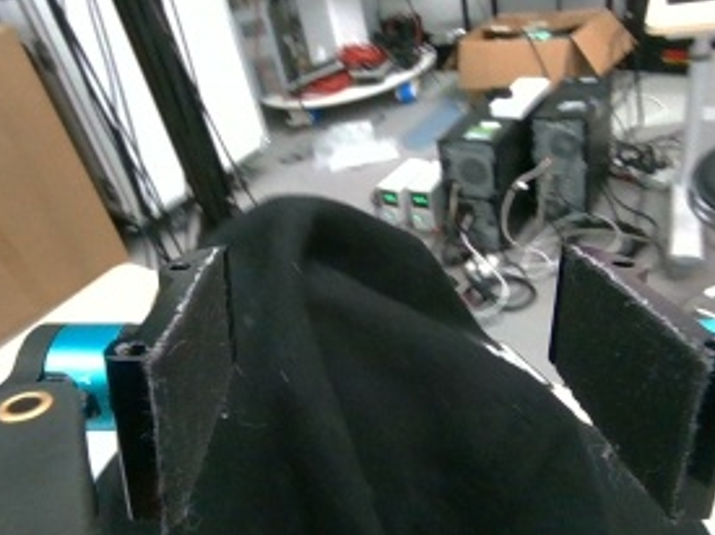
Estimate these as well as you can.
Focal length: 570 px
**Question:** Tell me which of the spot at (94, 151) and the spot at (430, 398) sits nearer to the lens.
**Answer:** The spot at (430, 398).

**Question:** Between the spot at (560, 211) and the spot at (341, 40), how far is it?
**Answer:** 166 centimetres.

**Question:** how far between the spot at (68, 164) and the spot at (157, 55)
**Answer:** 82 centimetres.

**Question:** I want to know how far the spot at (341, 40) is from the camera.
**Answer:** 282 centimetres.

